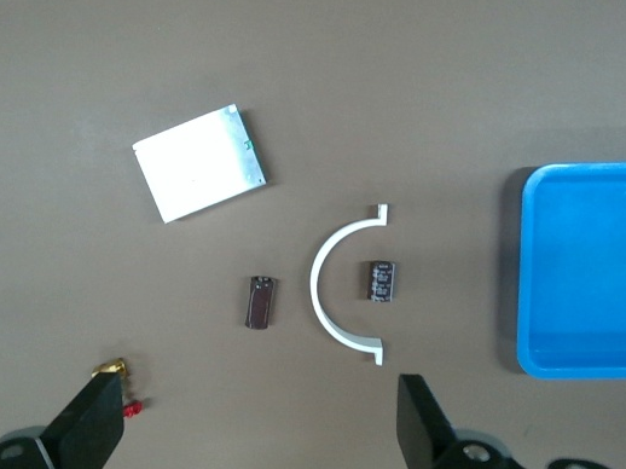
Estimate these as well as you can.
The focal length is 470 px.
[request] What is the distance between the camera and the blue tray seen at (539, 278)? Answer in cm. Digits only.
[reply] 60.4
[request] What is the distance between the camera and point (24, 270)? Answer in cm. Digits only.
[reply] 58.4
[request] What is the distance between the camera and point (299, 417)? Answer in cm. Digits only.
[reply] 62.3
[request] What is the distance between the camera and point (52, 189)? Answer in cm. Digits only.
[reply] 57.1
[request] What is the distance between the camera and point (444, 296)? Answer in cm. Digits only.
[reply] 60.7
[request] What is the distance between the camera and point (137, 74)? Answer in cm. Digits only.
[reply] 55.6
